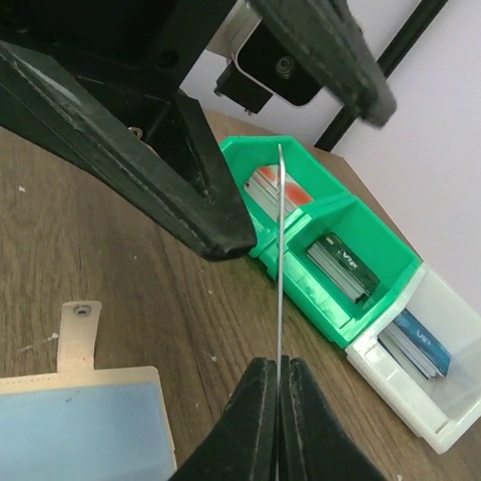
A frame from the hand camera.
Answer true or false: in the wrist camera view, the gripper is to the left of the blue credit card located at (418,335).
Answer: True
If the gripper moved sideways into the blue credit card located at (418,335), which side of the gripper, right or left, would lead into the contact, as the camera sees it?
Answer: Right
